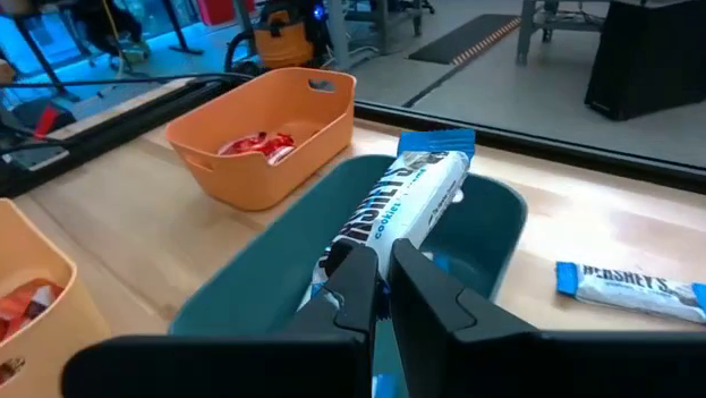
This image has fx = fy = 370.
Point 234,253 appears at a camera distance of 34 cm.
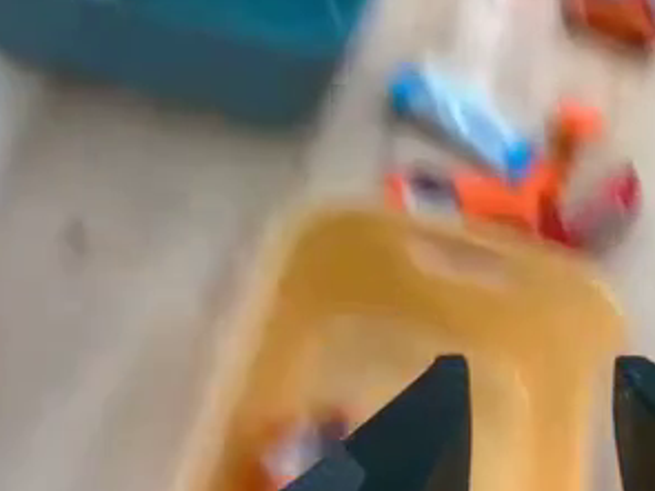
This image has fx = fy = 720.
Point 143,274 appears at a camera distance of 35 cm.
